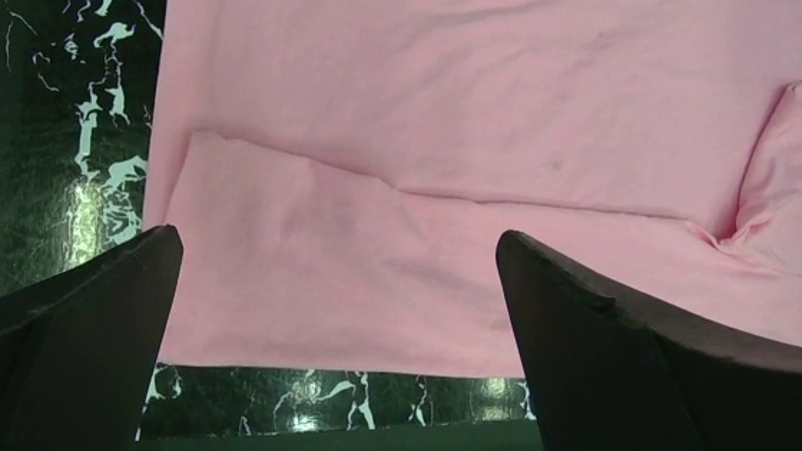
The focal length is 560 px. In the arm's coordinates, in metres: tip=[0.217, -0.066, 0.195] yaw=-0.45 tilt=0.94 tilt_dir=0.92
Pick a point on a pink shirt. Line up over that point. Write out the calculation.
Pink shirt: pixel (431, 50)
Spot straight below the gripper: (259, 218)
Gap right in the picture ≈ 0.108 m
Gap up in the picture ≈ 0.107 m
Picture right, in the arm's axes = (cos(yaw), sin(yaw)) = (cos(-0.45), sin(-0.45)) = (0.900, -0.435)
Picture up, in the arm's axes = (-sin(yaw), cos(yaw)) = (0.435, 0.900)
Move = gap right × picture right + gap up × picture up = 0.108 × (0.900, -0.435) + 0.107 × (0.435, 0.900) = (0.144, 0.049) m
Goal = tip + move = (0.217, -0.066) + (0.144, 0.049) = (0.361, -0.017) m
Length of the move = √(0.144² + 0.049²) = 0.152 m
Already lined up (within 0.02 m)? 0.152 ≥ 0.02, so no
